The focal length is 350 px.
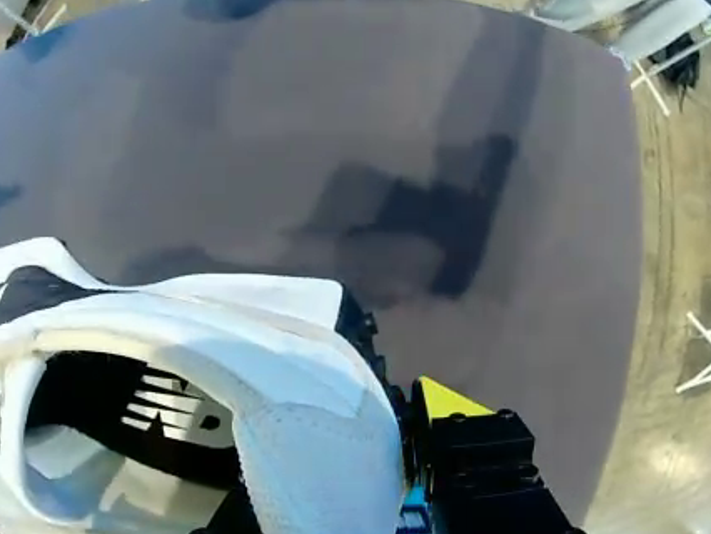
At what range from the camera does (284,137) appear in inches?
14.60

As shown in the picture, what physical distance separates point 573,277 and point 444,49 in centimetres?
33.2

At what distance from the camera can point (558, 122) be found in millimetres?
376

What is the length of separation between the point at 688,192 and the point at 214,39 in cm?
205.7

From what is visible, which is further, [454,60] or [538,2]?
[538,2]

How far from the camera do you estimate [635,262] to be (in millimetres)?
382

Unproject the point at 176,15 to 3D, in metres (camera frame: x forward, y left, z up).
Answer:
(0.363, 0.270, 0.350)

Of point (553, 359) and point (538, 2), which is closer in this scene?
point (553, 359)

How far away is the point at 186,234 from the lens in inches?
14.61

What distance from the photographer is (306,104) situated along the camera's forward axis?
1.215ft

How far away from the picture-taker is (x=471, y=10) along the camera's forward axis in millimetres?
370

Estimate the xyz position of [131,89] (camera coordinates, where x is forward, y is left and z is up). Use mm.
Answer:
(365, 314, 232)

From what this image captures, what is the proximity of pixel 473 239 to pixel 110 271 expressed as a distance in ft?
1.455

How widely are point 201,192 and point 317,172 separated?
13.8 centimetres

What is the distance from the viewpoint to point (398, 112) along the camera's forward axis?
37.2cm

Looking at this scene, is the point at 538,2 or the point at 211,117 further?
the point at 538,2

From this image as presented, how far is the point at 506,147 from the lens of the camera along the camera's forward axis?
37.5 centimetres

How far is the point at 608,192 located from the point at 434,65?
0.287 metres

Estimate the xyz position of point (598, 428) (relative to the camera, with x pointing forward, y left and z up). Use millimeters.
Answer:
(385, -344, -244)

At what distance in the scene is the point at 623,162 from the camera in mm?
379

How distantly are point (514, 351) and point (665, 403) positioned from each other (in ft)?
5.698
